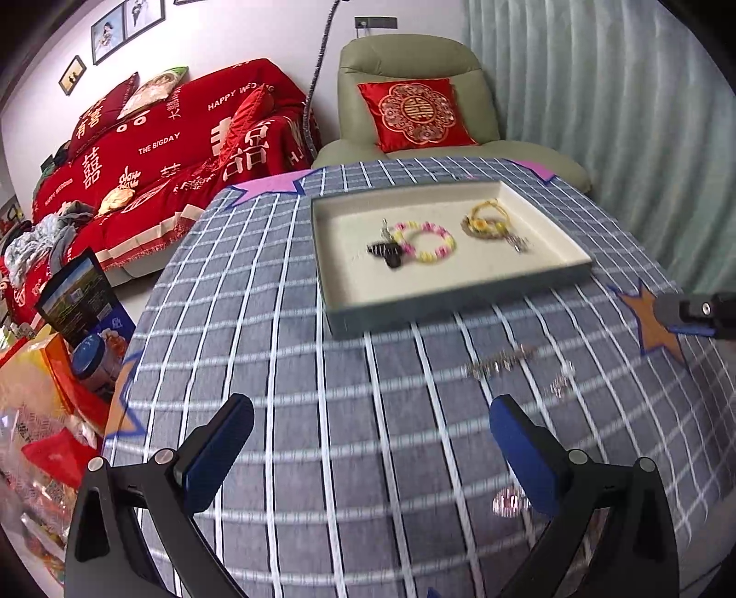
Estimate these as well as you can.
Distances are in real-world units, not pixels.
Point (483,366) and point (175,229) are 114.6 cm apart.
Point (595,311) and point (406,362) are 21.1 cm apart.
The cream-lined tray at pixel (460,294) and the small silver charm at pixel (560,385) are 11.1 cm apart.
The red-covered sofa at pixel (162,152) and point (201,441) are 179.0 cm apart.
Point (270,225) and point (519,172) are 51.7 cm apart.
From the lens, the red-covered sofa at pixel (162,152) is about 107.6 cm away.
